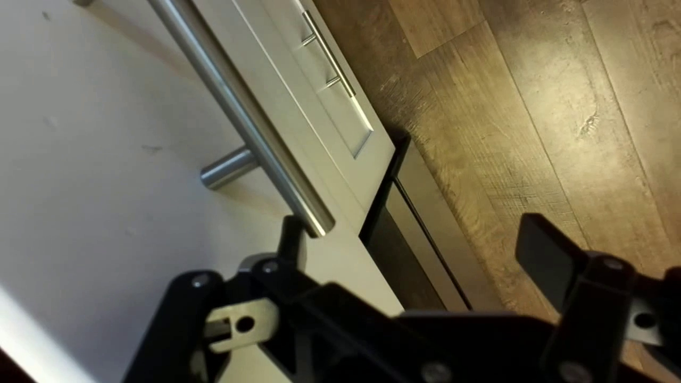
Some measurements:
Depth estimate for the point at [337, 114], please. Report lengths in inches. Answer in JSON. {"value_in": 26.2}
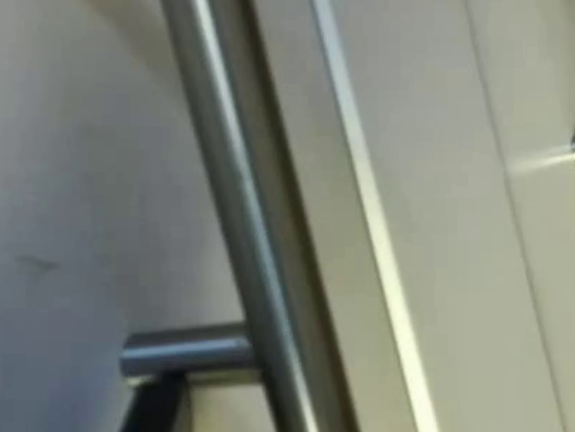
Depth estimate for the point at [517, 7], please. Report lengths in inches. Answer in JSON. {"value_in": 13.2}
